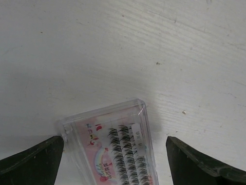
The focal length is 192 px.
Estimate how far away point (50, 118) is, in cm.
14.2
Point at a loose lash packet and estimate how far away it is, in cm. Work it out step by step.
Location: (114, 183)
Endpoints: (78, 173), (153, 154)
Apparent size = sqrt((153 - 78)^2 + (173 - 154)^2) = 77 px
Physical size ≈ 6.7 cm
Depth = focal length * physical size / apparent size = 192 * 6.7 / 77 = 16.7 cm
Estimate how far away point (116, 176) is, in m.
0.176
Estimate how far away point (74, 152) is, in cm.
15.7
